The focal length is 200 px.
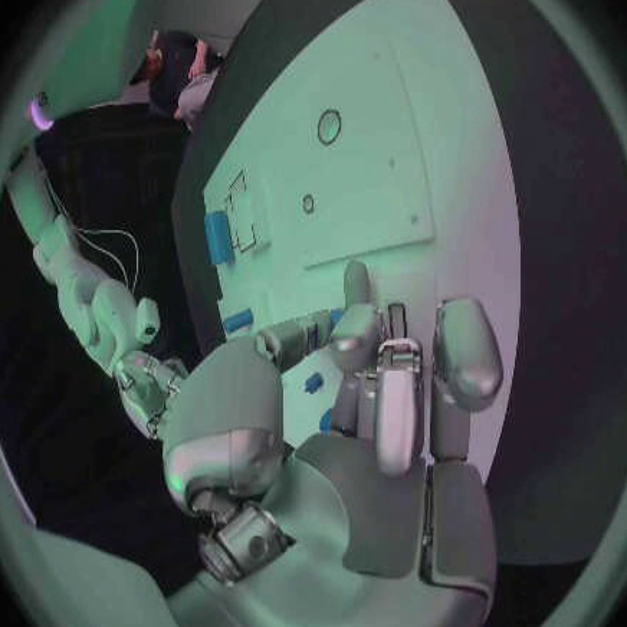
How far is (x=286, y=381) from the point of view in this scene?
0.828 ft

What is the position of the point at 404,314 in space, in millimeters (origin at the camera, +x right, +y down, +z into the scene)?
(60, 0, 119)

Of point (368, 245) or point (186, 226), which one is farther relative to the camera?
point (186, 226)

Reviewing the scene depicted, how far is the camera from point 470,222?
0.275 ft

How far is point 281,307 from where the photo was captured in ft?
0.70

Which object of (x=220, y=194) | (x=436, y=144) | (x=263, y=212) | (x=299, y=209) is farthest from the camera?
(x=220, y=194)

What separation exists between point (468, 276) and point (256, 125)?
234 mm

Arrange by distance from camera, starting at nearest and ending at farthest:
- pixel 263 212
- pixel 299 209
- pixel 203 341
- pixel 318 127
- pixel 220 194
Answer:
1. pixel 318 127
2. pixel 299 209
3. pixel 263 212
4. pixel 220 194
5. pixel 203 341

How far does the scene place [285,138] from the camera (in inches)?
6.03

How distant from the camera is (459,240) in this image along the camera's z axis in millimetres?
91

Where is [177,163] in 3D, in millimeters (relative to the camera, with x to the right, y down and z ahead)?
(-901, -801, 973)

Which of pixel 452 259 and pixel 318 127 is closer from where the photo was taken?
pixel 452 259

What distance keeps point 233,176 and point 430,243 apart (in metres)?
0.25

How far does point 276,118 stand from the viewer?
15.6 centimetres

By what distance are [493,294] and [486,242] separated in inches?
0.96

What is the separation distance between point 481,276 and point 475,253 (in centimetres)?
1.1

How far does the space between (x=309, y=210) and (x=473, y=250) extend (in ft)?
0.40

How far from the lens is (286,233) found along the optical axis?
18.0cm

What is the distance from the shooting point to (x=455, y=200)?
0.09m

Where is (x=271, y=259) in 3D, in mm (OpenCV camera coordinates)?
(-46, -47, 208)

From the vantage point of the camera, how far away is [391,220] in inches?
4.36

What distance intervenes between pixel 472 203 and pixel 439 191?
0.02 meters

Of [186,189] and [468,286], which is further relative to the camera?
[186,189]
